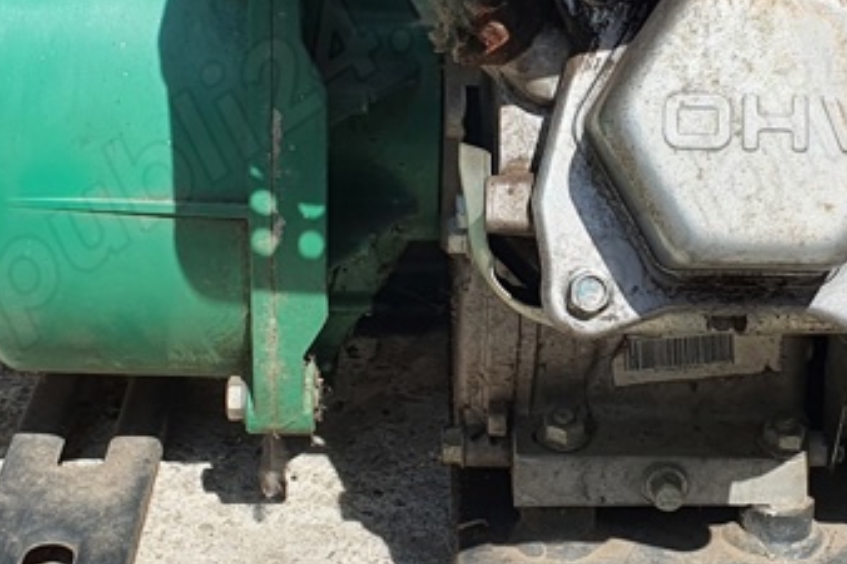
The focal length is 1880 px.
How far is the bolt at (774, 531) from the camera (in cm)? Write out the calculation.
Edges: (740, 526), (815, 526)
True size ≈ 2.5 cm
Size in the image = 815 - 740 = 75 px
Depth = focal length × true size / size in the image = 1880 × 2.5 / 75 = 62.7 cm
